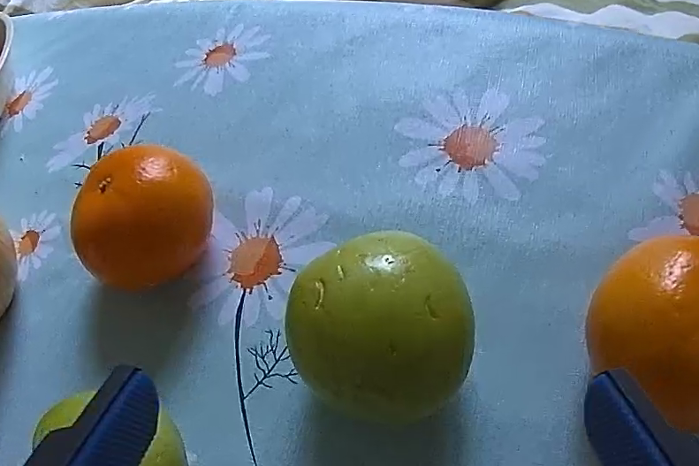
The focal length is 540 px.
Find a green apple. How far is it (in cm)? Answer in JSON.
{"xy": [377, 313], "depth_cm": 13.5}
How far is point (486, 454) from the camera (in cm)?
15.6
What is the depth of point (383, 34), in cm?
26.4
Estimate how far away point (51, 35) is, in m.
0.34
